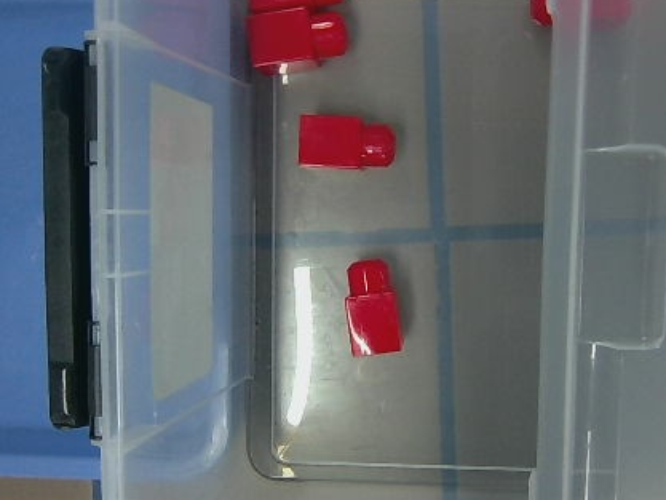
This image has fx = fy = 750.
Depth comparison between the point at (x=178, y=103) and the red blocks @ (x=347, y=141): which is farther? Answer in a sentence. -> Of the pair the point at (x=178, y=103) and the red blocks @ (x=347, y=141), the one farther out is the red blocks @ (x=347, y=141).
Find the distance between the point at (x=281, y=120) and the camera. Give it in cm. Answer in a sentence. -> The point at (x=281, y=120) has a depth from the camera of 47.0 cm.
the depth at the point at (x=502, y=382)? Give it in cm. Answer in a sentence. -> The distance from the camera to the point at (x=502, y=382) is 47.6 cm.
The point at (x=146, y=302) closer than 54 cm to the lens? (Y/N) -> Y
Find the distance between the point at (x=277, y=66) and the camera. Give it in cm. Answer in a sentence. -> From the viewpoint of this photo, the point at (x=277, y=66) is 44.9 cm away.
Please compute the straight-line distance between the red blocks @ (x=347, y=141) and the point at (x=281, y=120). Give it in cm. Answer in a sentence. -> Measured in 3D, the distance from the red blocks @ (x=347, y=141) to the point at (x=281, y=120) is 4.9 cm.
